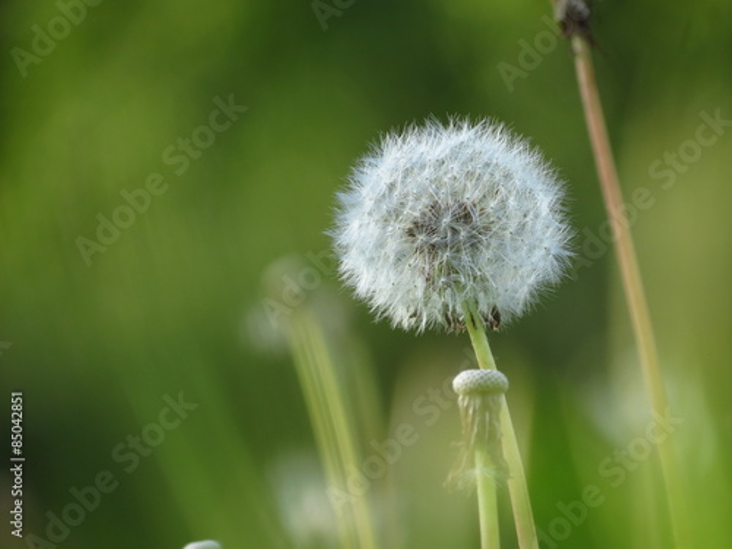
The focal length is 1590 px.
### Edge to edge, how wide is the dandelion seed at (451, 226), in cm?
The true width of the dandelion seed at (451, 226) is 4.3 centimetres.

